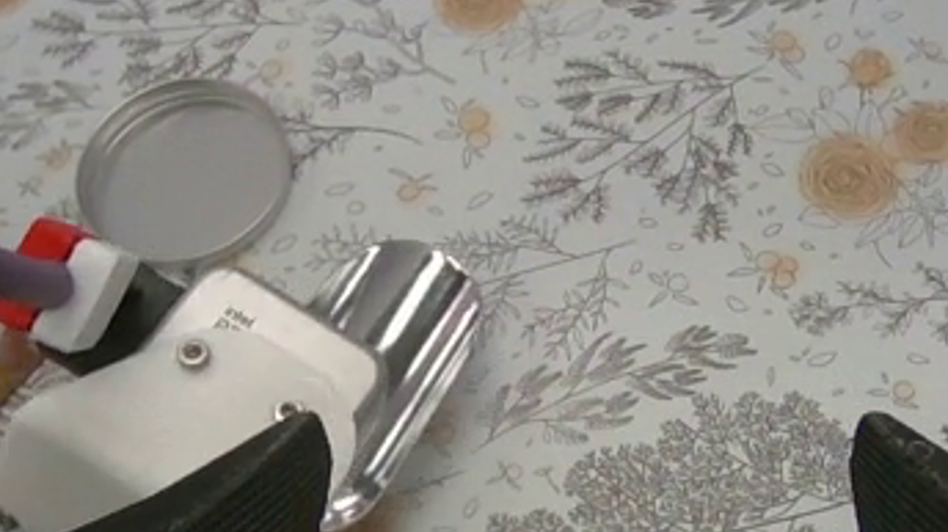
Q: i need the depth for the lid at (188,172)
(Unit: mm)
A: 448
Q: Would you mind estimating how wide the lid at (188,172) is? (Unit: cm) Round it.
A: 9
